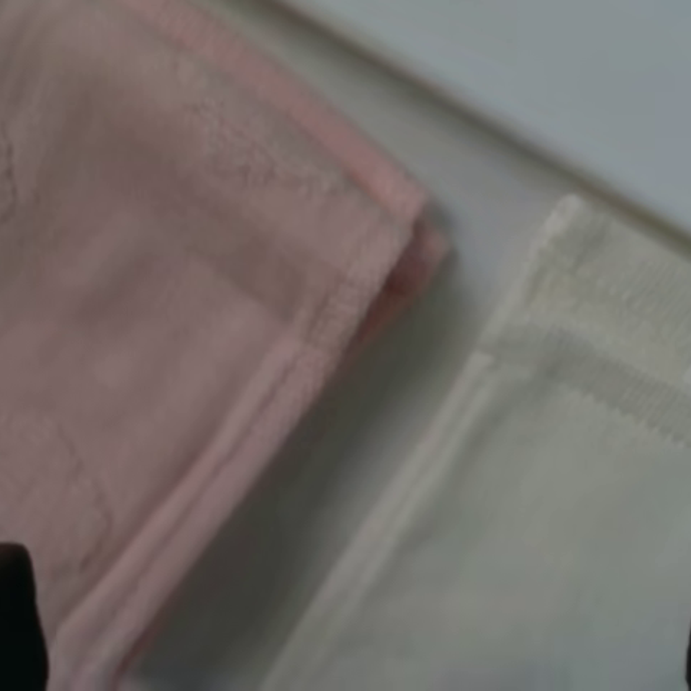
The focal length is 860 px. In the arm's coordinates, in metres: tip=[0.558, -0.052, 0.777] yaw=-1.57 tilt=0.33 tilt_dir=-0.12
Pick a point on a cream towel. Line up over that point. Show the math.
Cream towel: pixel (606, 439)
Spot straight below the gripper: (339, 481)
Error right in the image ≈ 0.057 m
Error up in the image ≈ 0.008 m
Image right, in the arm's axes = (cos(yaw), sin(yaw)) = (cos(-1.57), sin(-1.57)) = (0.001, -1.000)
Image up, in the arm's axes = (-sin(yaw), cos(yaw)) = (1.000, 0.001)
Move = error right × image right + error up × image up = 0.057 × (0.001, -1.000) + 0.008 × (1.000, 0.001) = (0.008, -0.057) m
Target = tip + move = (0.558, -0.052) + (0.008, -0.057) = (0.566, -0.109) m
Distance to move = √(0.008² + (-0.057)²) = 0.058 m
Lined up to begin with (within 0.02 m)? 0.058 ≥ 0.02, so no
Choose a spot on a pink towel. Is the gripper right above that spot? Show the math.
Pink towel: pixel (138, 244)
Spot straight below the gripper: (339, 481)
Error right in the image ≈ -0.039 m
Error up in the image ≈ 0.049 m
Image right, in the arm's axes = (cos(yaw), sin(yaw)) = (cos(-1.57), sin(-1.57)) = (0.001, -1.000)
Image up, in the arm's axes = (-sin(yaw), cos(yaw)) = (1.000, 0.001)
Move = error right × image right + error up × image up = -0.039 × (0.001, -1.000) + 0.049 × (1.000, 0.001) = (0.049, 0.039) m
Target = tip + move = (0.558, -0.052) + (0.049, 0.039) = (0.607, -0.013) m
Distance to move = √(0.049² + 0.039²) = 0.063 m
Lined up (within 0.02 m)? 0.063 ≥ 0.02, so no
